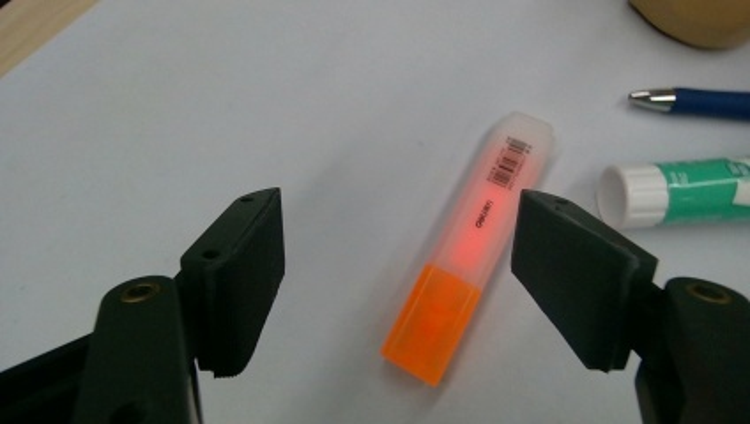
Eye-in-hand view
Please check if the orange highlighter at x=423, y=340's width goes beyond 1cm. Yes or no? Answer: Yes.
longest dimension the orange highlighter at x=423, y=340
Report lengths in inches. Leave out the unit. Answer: 4.6
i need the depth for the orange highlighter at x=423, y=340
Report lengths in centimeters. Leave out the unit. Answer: 14.2
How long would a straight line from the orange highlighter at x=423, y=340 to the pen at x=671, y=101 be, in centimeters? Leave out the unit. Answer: 14.9
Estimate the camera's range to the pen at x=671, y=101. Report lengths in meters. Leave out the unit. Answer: 0.166
